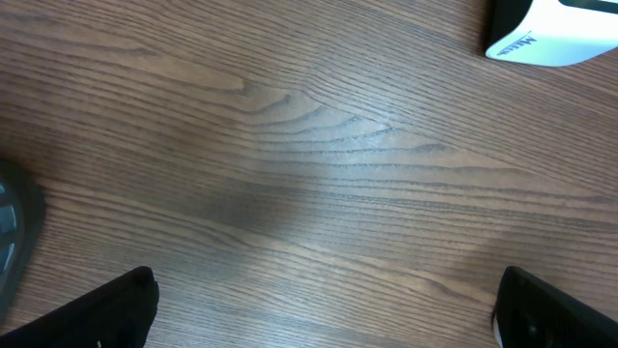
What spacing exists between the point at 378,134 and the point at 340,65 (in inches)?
2.67

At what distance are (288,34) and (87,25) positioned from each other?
6.13 inches

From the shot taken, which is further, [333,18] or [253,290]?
[253,290]

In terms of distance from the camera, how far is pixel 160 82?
0.251 metres

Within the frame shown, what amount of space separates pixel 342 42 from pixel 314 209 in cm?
14.5

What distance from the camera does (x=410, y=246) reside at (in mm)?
292

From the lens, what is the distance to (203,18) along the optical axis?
0.818ft

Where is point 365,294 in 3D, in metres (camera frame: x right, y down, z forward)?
(0.051, 0.111, 0.293)

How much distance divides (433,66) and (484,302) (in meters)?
0.233

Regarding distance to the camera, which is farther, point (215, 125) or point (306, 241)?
point (306, 241)

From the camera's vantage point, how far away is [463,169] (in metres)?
0.289

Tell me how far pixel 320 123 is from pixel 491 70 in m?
0.163

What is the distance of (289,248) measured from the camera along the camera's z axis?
279mm

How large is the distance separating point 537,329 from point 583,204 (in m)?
0.316

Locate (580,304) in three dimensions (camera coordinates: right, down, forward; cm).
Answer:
(6.0, 2.9, 6.9)

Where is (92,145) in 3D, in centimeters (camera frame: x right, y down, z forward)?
(-17.7, -2.4, 25.1)

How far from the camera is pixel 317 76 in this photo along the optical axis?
264mm

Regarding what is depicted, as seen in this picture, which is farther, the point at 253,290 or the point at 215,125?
the point at 253,290

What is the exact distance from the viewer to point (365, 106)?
10.69 inches

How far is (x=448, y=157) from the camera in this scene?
285mm

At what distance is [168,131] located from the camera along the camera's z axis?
25.6cm
